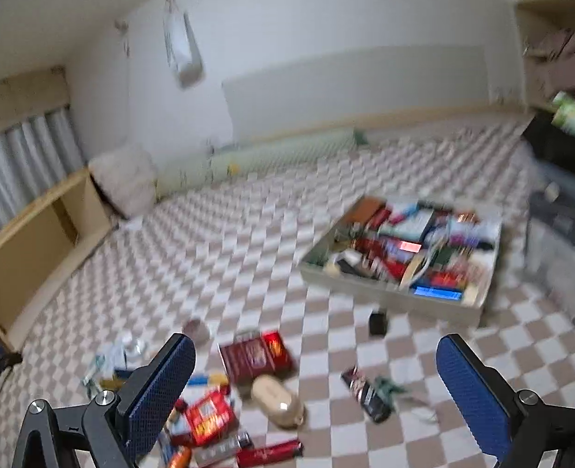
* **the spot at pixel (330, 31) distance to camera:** 93.9 centimeters
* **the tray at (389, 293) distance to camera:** 37.8 centimeters
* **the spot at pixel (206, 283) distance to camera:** 60.4 centimeters
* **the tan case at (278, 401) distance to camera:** 28.5 centimeters
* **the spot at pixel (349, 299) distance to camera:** 44.3 centimeters
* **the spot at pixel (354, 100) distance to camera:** 108.1 centimeters
